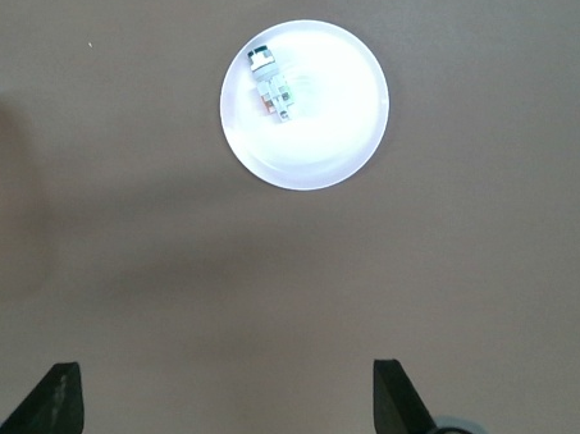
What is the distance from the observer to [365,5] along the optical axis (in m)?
0.53

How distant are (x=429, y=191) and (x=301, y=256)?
0.541 ft

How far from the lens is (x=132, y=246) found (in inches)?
23.63

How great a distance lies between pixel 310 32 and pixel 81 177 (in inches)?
12.54

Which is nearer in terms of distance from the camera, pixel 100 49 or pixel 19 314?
pixel 100 49

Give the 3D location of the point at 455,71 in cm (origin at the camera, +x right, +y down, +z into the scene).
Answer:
(17.9, -15.9, 53.9)

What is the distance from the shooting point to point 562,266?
58.5cm

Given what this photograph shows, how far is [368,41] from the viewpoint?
0.54 m

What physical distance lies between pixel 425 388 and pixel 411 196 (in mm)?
241

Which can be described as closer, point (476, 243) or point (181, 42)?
point (181, 42)

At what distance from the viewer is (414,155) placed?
562 millimetres

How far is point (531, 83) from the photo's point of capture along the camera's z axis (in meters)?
0.54

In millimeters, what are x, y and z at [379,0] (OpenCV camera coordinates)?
(96, -233, 525)

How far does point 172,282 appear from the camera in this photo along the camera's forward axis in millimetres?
608

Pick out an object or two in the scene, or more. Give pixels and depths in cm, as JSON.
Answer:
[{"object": "pink plate", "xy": [347, 137], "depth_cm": 55.8}]

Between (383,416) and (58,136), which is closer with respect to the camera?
(383,416)

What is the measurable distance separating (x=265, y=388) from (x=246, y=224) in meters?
0.21

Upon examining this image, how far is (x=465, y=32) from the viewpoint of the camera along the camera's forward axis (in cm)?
52.9
